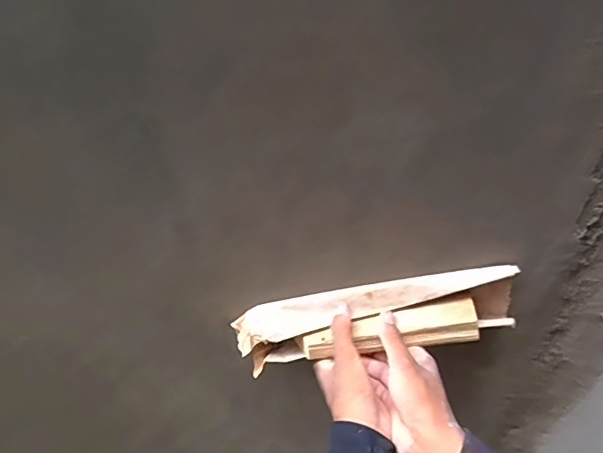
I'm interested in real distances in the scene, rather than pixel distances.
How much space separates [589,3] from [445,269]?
9.74 inches

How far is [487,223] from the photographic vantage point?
41.4 cm

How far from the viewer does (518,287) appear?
1.539 feet

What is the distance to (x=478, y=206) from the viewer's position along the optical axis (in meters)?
0.398

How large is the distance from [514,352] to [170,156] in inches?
18.85

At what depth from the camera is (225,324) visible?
515 mm

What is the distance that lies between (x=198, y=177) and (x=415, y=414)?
0.267m

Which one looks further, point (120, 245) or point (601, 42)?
point (120, 245)

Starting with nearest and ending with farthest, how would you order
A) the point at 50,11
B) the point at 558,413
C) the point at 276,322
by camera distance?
the point at 50,11 < the point at 276,322 < the point at 558,413

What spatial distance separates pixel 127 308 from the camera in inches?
19.49

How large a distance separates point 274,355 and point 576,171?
13.26 inches

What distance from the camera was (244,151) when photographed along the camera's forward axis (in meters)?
0.338

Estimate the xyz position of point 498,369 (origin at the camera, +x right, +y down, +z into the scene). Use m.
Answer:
(0.260, 0.189, 0.615)

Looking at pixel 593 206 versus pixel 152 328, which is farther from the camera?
pixel 152 328

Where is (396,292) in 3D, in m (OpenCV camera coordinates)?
(0.094, 0.065, 0.460)

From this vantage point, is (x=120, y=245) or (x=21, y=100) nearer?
(x=21, y=100)

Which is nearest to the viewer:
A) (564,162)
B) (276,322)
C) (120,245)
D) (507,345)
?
(564,162)

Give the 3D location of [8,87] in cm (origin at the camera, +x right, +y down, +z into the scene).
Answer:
(-19.6, -9.3, 31.1)

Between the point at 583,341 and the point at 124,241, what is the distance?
1.773 feet

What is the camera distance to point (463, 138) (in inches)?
13.65

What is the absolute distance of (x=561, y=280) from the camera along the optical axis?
0.470 m

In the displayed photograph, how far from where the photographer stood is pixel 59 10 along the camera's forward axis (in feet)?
0.893

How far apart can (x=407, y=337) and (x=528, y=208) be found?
167 millimetres
